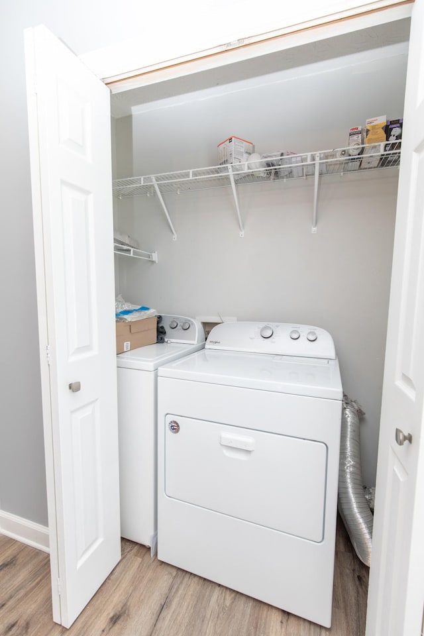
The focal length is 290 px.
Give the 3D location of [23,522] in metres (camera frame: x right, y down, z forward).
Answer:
(-0.97, 1.05, 1.51)

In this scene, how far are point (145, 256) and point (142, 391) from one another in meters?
1.11

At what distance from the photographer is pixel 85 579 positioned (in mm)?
1175

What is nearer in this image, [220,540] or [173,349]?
[220,540]

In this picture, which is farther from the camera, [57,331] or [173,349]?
[173,349]

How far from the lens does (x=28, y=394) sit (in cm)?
140

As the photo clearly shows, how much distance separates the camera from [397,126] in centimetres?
138

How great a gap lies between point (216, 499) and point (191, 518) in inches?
6.8

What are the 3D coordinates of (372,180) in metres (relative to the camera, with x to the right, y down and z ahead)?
(0.89, -0.76, 1.64)

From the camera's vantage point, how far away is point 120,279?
7.58ft

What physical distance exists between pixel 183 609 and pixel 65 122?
74.7 inches

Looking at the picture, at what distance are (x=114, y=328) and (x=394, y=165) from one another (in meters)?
1.66

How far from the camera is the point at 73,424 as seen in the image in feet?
3.59

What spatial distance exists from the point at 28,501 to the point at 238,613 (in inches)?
43.7

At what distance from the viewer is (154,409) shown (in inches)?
53.7

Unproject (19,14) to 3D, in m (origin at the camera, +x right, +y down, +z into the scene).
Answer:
(-0.79, -1.24, 1.21)

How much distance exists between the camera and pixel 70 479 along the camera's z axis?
109 cm

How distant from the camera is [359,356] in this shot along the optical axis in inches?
68.1

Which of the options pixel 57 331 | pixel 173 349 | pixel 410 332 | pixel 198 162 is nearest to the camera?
pixel 410 332

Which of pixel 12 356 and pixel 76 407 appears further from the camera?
pixel 12 356

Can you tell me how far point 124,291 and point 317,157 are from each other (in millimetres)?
1601

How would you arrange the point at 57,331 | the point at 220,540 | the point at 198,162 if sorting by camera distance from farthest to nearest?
the point at 198,162
the point at 220,540
the point at 57,331

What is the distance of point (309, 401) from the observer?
105cm
